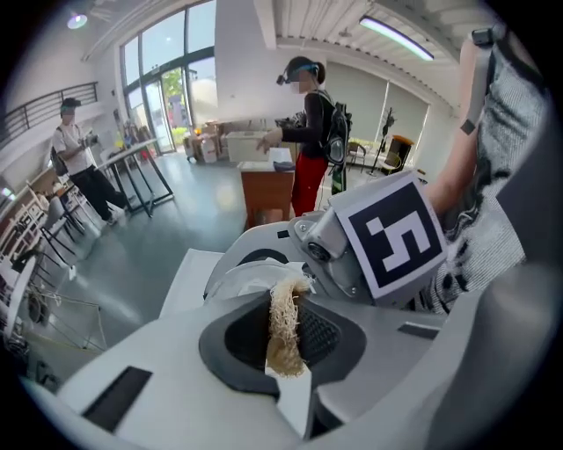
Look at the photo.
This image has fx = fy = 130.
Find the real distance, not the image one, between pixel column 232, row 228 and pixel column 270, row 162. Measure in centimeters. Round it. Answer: 65 cm
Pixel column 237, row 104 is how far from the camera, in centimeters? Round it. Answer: 235 cm
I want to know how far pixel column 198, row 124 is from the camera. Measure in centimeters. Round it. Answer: 279 cm
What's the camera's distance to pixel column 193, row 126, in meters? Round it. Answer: 2.80 m
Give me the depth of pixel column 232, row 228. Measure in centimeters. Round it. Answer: 113 cm
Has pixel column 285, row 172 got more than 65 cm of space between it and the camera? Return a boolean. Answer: True
